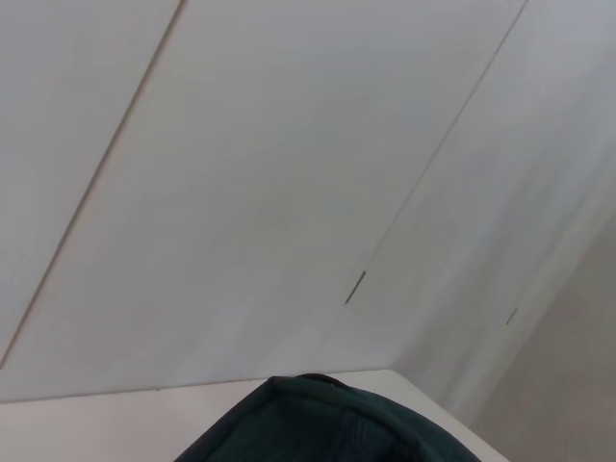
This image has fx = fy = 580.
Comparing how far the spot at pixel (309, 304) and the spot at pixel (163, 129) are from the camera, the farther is the spot at pixel (309, 304).
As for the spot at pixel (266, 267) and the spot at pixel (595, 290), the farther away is the spot at pixel (595, 290).
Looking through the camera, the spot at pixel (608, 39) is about 815 mm away.
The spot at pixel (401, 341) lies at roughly 847 mm from the camera.
